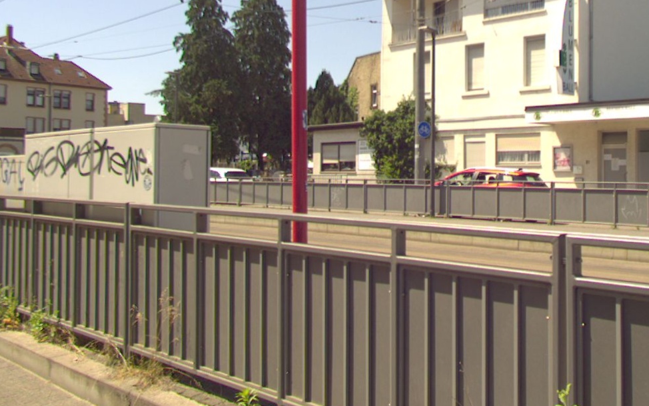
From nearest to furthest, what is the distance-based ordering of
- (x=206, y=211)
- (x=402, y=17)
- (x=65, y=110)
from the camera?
(x=206, y=211) → (x=402, y=17) → (x=65, y=110)

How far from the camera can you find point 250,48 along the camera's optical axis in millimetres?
50360

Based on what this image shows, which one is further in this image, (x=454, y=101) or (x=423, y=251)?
(x=454, y=101)

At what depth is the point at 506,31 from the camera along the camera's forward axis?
88.8 feet

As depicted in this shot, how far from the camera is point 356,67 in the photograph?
64.1 meters

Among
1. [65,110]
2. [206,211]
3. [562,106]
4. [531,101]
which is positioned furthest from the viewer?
[65,110]

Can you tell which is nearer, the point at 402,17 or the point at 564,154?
the point at 564,154

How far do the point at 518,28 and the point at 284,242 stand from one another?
1725cm

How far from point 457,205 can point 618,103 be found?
30.6 feet

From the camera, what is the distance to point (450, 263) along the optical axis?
1063cm

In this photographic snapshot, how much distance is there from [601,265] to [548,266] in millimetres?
888

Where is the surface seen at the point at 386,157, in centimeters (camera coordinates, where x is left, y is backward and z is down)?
(-300, -3175, -211)

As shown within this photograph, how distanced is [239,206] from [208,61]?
46572 mm

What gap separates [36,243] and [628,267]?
8224 mm

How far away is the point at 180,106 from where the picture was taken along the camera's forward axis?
46889 mm

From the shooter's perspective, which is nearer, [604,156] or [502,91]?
[604,156]

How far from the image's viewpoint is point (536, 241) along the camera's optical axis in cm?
1135

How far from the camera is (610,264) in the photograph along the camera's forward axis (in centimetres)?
1012

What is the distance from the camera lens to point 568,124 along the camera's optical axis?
2485 cm

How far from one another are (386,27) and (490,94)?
23.2 feet

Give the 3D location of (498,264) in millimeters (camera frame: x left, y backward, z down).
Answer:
(-2751, -10312, 945)

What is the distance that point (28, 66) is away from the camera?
7939 centimetres

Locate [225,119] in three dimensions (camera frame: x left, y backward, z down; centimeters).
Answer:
(698, -4842, -582)
